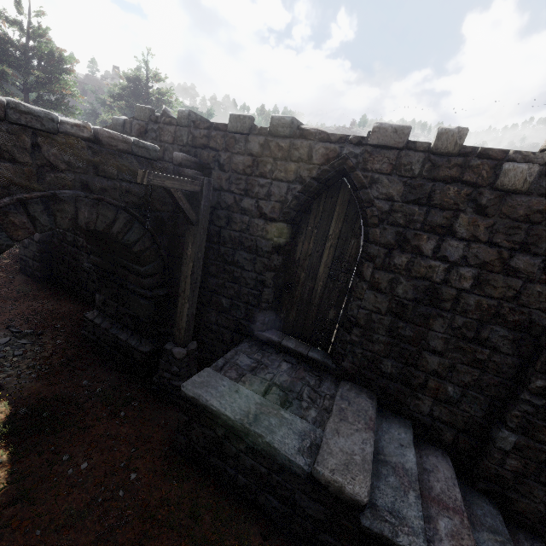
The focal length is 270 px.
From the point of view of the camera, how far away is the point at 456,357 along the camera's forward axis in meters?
4.81

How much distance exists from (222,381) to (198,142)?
17.0 feet

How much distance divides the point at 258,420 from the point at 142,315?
370 centimetres

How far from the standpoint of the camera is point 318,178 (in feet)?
17.4

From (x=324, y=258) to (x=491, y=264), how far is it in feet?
9.30

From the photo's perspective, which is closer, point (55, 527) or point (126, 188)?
point (55, 527)

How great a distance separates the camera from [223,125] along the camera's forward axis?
19.4 feet

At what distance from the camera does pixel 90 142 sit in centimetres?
429

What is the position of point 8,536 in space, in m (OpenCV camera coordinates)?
(-3.29, 3.27, 3.39)

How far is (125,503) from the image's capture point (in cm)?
401

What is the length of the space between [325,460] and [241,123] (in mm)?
6147

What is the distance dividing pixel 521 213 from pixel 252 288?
16.4ft

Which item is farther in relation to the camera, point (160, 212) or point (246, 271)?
point (246, 271)

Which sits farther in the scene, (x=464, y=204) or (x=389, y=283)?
(x=389, y=283)

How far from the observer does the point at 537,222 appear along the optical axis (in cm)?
409

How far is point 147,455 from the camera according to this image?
4758 mm

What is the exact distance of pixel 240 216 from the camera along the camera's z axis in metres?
6.19

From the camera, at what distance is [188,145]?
6.35 meters

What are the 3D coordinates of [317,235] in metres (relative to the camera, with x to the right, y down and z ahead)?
(0.96, -0.79, 5.83)

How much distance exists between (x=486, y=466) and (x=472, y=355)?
184 centimetres

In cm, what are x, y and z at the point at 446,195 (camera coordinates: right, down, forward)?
(286, -127, 449)
